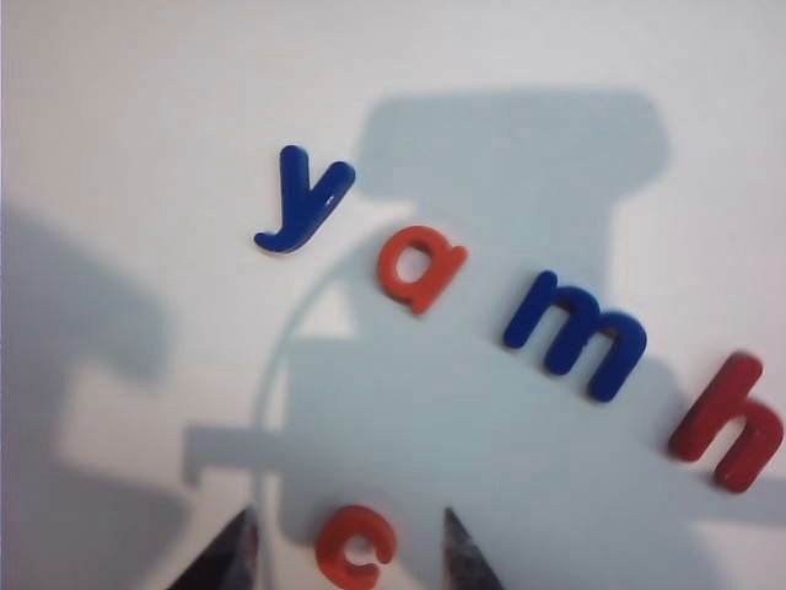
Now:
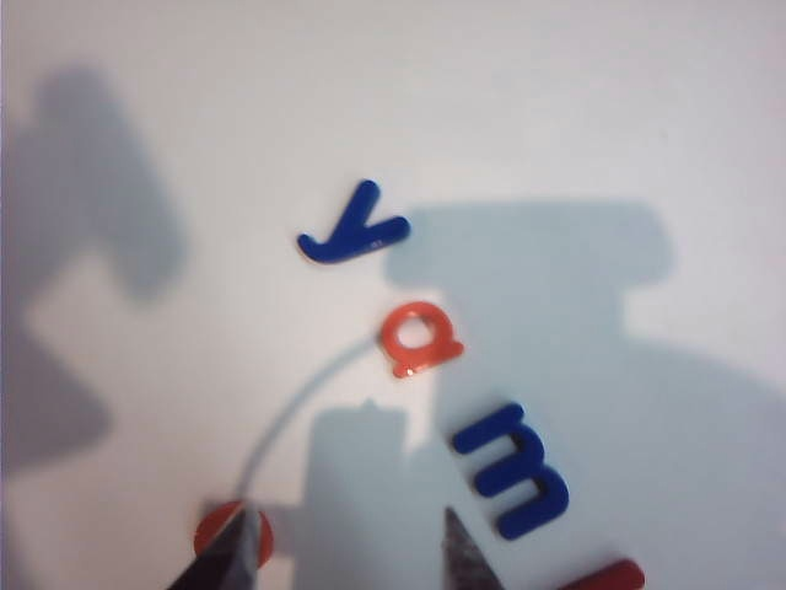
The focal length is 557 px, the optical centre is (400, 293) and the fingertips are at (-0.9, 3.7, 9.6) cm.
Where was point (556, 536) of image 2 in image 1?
[654, 369]
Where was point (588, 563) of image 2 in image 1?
[696, 381]
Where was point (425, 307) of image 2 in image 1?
[412, 232]
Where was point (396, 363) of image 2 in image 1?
[410, 302]
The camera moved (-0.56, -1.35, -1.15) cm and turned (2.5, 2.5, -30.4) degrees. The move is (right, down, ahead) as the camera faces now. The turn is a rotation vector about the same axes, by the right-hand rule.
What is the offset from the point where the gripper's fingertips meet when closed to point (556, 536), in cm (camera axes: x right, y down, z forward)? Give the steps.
Match in image 1: (654, 369)
Lens distortion: small
With the camera's turn undone = (654, 369) rotated by (-2.5, -2.5, 30.4) degrees = (550, 503)
Parallax in y = 503 - 536 = -33 px
Pixels from centre = 503 - 293 = 210 px
Depth = (focal length * move down - pixels from centre * move ahead) / parallax = (557 * (-1.35) - 210 * (-1.15)) / (-33) = (-751.95 - (-241.5)) / (-33) = -510.45 / (-33) = 15.5 cm
Right of the camera = (x - centre x) * depth / focal length = (556 - 400) * 15.5 / 557 = 4.3 cm
Down from the camera = (y - centre y) * depth / focal length = (536 - 293) * 15.5 / 557 = 6.8 cm
Offset = (right, down, depth) - fingertips = (4.3, 6.8, 15.5) - (-0.9, 3.7, 9.6) = (5.2, 3.1, 5.9) cm
Between the fingers? no
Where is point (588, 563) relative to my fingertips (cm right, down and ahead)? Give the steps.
Match in image 1: (696, 381)
Lens distortion: small
With the camera's turn undone = (696, 381) rotated by (-2.5, -2.5, 30.4) degrees = (580, 534)
Parallax in y = 534 - 563 = -29 px
Pixels from centre = 534 - 293 = 241 px
Depth = (focal length * move down - pixels from centre * move ahead) / parallax = (557 * (-1.35) - 241 * (-1.15)) / (-29) = (-751.95 - (-277.15)) / (-29) = -474.8 / (-29) = 16.4 cm
Right of the camera = (x - centre x) * depth / focal length = (588 - 400) * 16.4 / 557 = 5.5 cm
Down from the camera = (y - centre y) * depth / focal length = (563 - 293) * 16.4 / 557 = 7.9 cm
Offset = (right, down, depth) - fingertips = (5.5, 7.9, 16.4) - (-0.9, 3.7, 9.6) = (6.4, 4.2, 6.8) cm
Between the fingers? no
